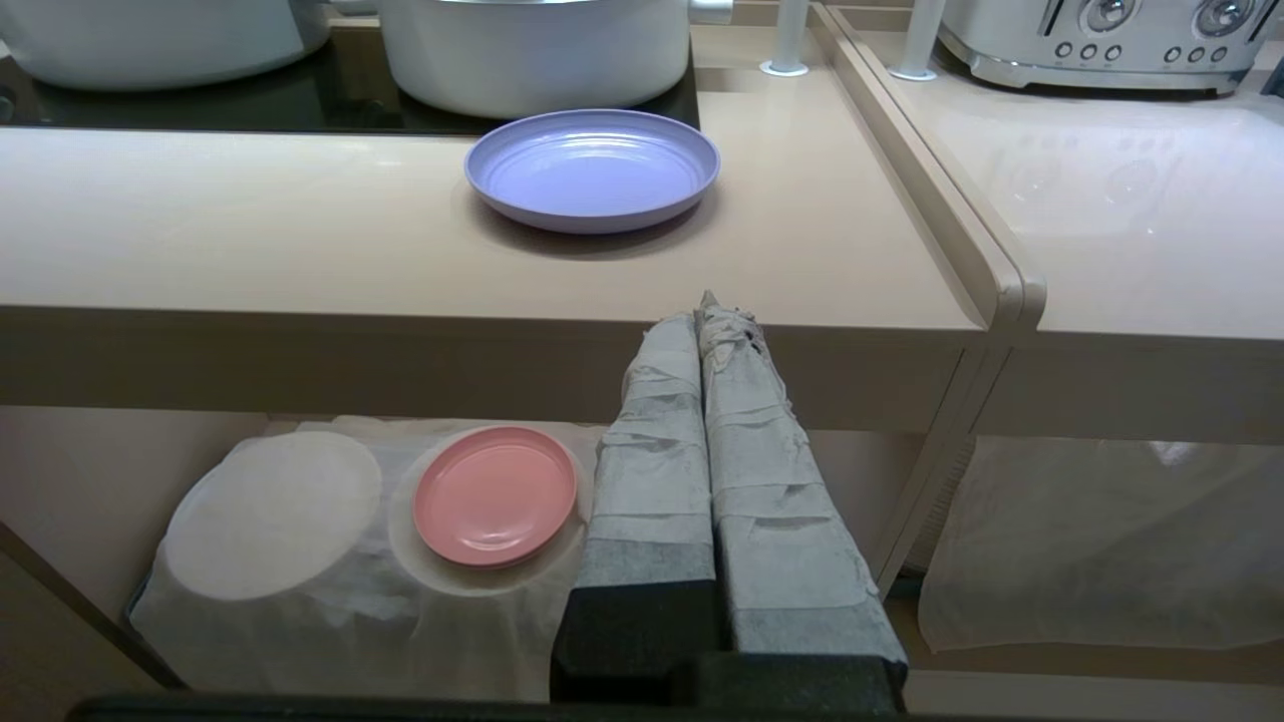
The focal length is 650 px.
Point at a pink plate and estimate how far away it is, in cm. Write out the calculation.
Position in the image: (497, 484)
Opposite edges: (414, 496), (575, 496)
Size in pixels = 575 - 414 = 161 px
Actual size ≈ 19.3 cm
Depth = focal length * actual size / size in pixels = 650 * 19.3 / 161 = 77.9 cm
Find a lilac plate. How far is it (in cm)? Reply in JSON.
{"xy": [582, 171], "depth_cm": 52.7}
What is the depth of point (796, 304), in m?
0.40
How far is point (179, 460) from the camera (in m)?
0.78
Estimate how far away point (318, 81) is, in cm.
67.5
